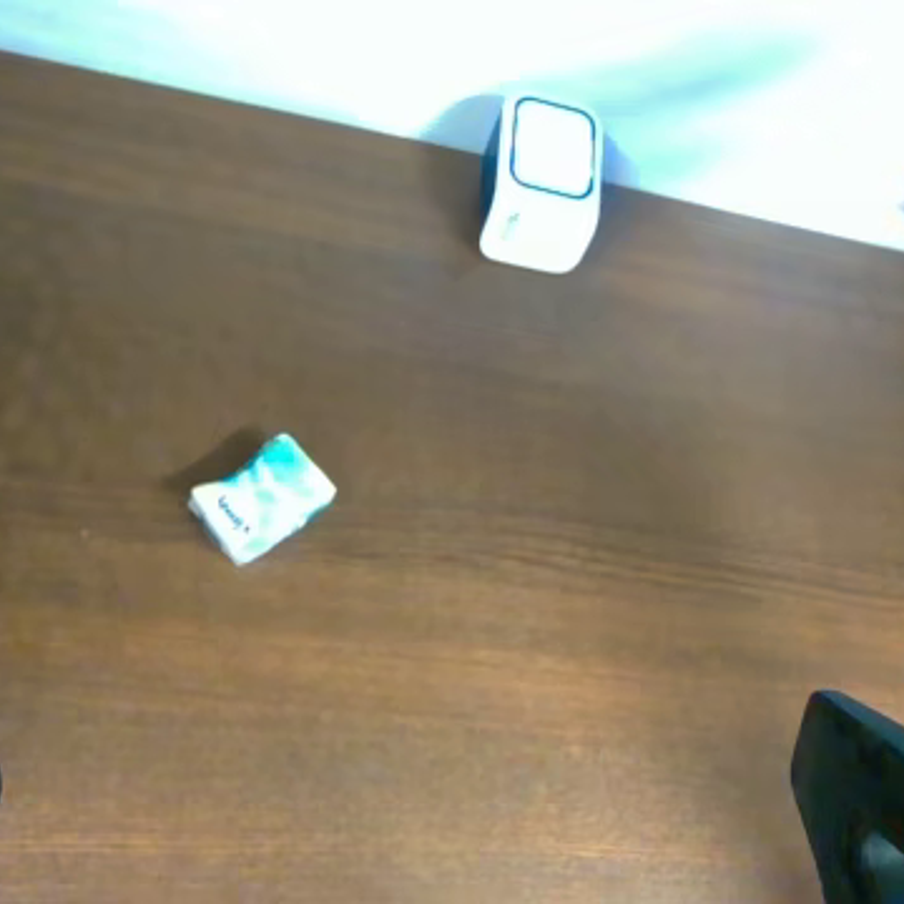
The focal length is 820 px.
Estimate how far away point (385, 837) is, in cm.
44.0
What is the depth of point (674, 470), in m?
0.62
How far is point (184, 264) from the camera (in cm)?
60.2
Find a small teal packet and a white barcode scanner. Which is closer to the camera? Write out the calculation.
Small teal packet: pixel (262, 503), depth ≈ 48.5 cm
White barcode scanner: pixel (546, 141), depth ≈ 66.3 cm
Depths: 48.5 < 66.3
Closer to the camera: small teal packet
